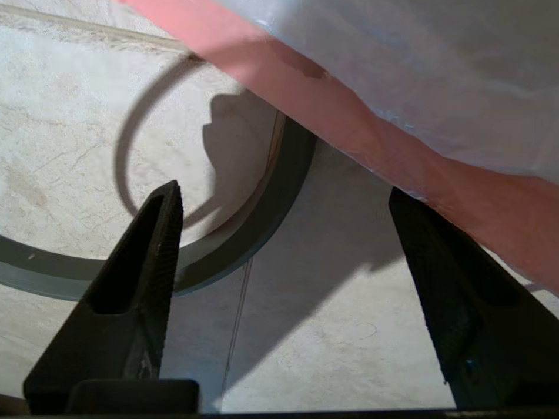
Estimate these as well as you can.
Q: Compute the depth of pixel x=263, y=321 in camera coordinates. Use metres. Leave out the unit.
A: 0.220
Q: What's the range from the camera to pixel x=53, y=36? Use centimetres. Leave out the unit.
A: 12.4
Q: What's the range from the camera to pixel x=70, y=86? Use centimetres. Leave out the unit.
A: 13.5
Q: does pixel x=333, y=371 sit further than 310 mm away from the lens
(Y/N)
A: N.
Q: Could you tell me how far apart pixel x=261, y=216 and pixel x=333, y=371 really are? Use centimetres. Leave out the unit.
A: 13.8
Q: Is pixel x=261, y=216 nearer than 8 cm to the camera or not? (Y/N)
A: N.
